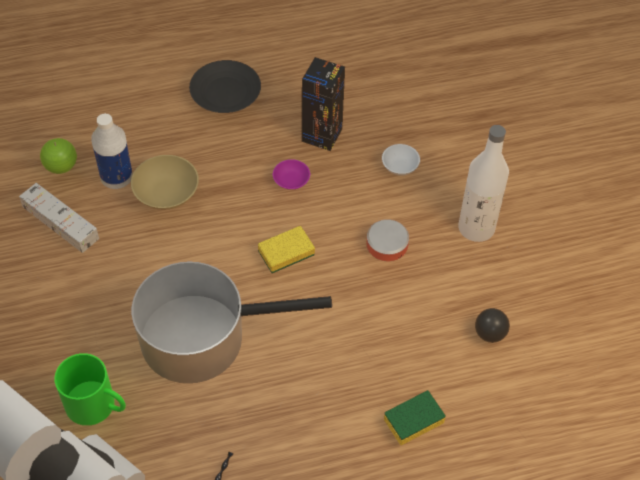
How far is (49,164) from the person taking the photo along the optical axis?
2.345 meters

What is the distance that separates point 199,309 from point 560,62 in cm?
103.6

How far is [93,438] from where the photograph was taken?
1.881 metres

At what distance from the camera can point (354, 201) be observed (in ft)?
7.744

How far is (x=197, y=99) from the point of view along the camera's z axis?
2493 millimetres

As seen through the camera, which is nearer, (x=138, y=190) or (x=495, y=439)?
(x=495, y=439)

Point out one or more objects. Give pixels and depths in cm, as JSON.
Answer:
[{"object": "can", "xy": [387, 240], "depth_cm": 226.1}]

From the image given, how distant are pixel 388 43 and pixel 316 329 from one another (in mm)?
787

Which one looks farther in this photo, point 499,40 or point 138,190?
point 499,40

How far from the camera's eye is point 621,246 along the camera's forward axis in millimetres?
2304

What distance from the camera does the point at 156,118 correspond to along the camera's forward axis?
97.79 inches

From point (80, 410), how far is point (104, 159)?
0.546 metres

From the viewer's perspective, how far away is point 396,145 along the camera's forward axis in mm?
2412

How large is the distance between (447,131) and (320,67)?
343 millimetres

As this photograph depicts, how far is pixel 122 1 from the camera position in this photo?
269.3 centimetres

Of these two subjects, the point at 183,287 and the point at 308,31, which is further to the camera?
the point at 308,31

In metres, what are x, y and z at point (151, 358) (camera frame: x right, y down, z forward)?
(-0.309, 0.218, 2.077)

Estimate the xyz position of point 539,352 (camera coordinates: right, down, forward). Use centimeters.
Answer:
(41.9, 21.5, 215.9)
